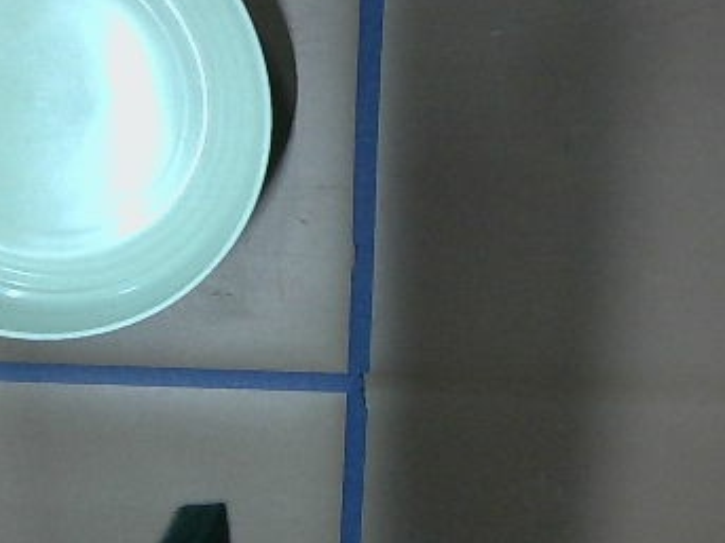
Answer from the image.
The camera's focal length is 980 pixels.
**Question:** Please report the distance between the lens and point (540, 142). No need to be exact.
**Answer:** About 42 centimeters.

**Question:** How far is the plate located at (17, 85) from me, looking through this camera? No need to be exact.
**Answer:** About 42 centimeters.

